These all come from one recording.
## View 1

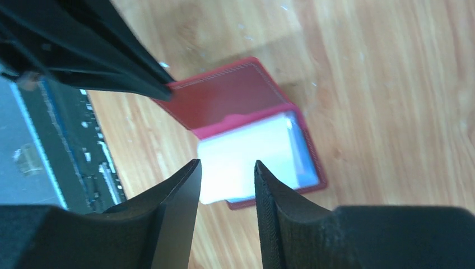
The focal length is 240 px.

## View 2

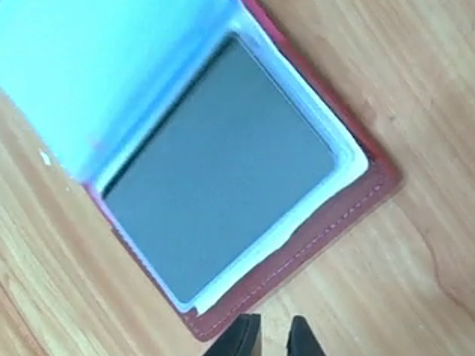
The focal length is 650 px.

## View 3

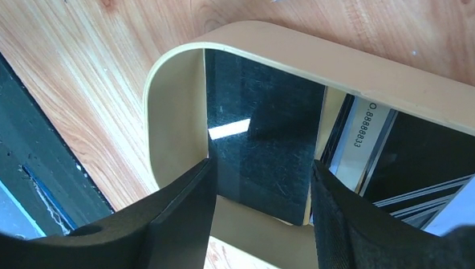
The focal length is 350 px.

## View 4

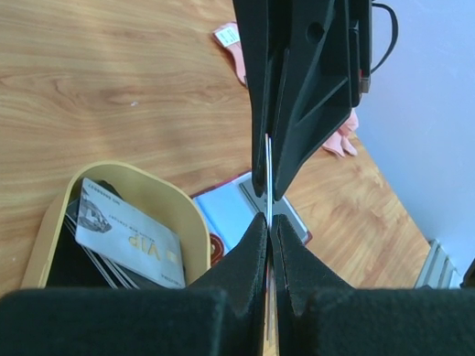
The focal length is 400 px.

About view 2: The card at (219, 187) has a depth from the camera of 9 in.
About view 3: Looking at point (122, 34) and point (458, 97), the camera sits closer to point (458, 97).
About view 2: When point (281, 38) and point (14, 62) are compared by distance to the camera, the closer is point (281, 38).
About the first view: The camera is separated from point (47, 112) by 13 in.
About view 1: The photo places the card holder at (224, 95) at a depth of 7 in.
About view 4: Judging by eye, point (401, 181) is 32 in from the camera.
